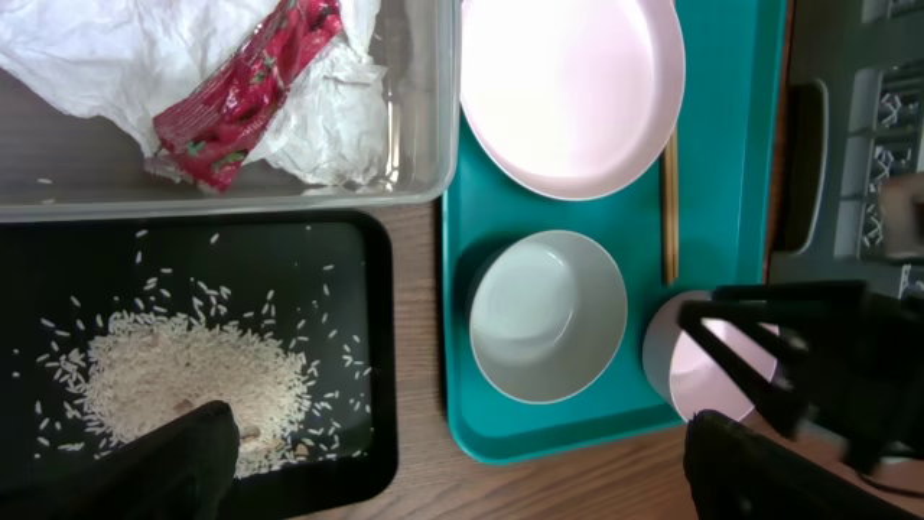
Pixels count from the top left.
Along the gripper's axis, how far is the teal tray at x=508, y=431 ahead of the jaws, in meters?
It's 0.207 m.
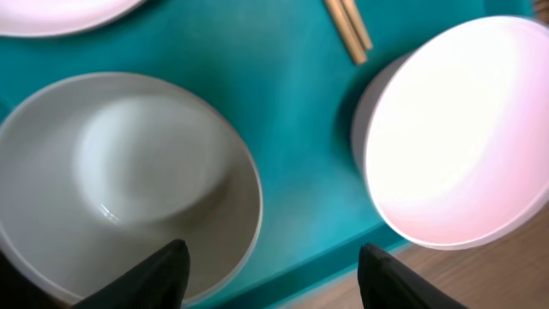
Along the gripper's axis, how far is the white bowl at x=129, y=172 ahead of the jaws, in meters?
It's 0.074 m.
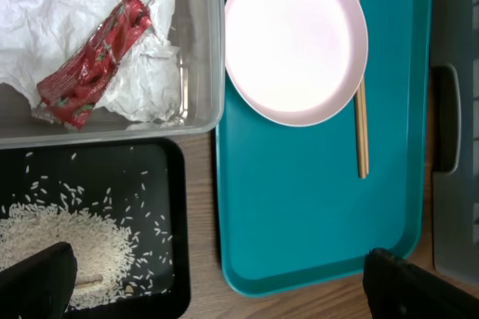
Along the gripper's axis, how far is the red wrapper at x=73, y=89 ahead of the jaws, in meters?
It's 0.165 m.
